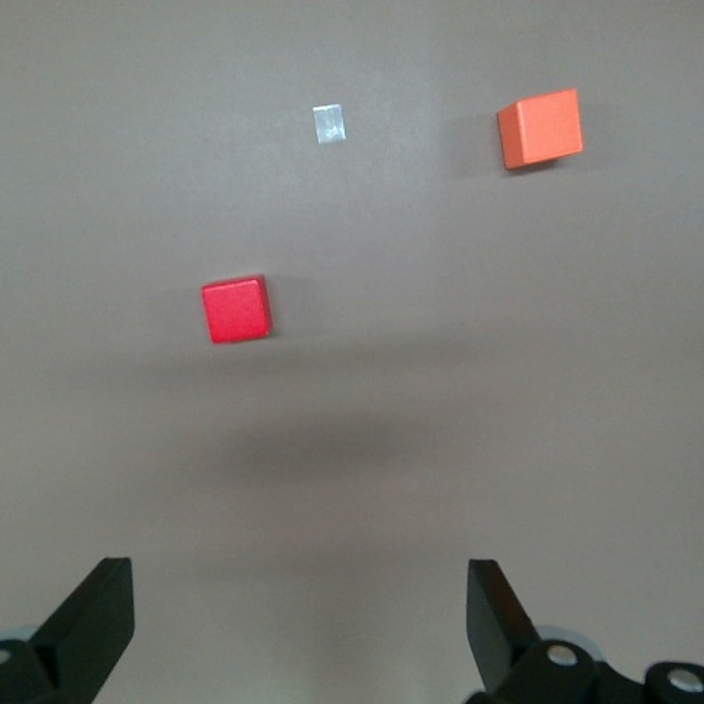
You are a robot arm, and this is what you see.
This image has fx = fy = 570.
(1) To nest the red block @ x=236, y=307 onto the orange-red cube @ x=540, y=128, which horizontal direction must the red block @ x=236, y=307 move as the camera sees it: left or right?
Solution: right
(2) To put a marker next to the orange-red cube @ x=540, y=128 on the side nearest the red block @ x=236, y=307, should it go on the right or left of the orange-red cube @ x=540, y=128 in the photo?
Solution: left
